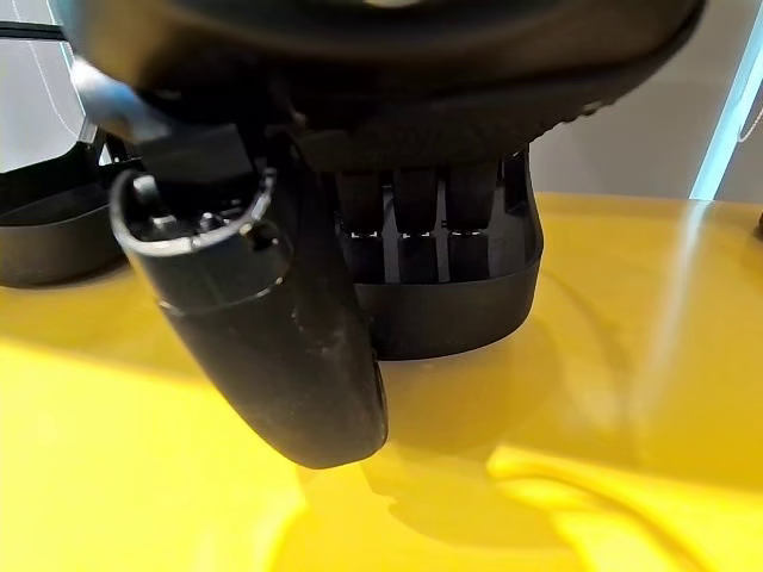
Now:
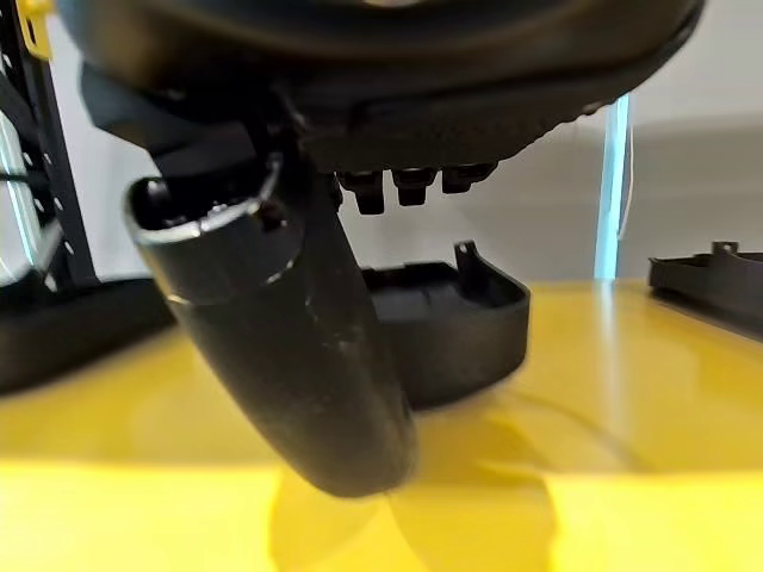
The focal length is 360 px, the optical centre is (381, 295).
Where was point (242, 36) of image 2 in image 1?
on the gripper
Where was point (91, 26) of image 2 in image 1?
on the gripper
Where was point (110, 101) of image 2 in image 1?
on the gripper
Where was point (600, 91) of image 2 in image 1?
on the gripper
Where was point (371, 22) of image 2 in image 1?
on the gripper
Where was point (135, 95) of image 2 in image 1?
on the gripper
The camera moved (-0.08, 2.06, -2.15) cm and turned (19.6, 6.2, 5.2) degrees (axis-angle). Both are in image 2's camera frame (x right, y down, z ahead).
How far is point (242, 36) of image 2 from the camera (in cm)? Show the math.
In image 1: it moves with the camera, so can't triangulate
Depth ~ 3.8 cm
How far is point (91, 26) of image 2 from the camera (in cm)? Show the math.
In image 1: it moves with the camera, so can't triangulate
Depth ~ 3.9 cm
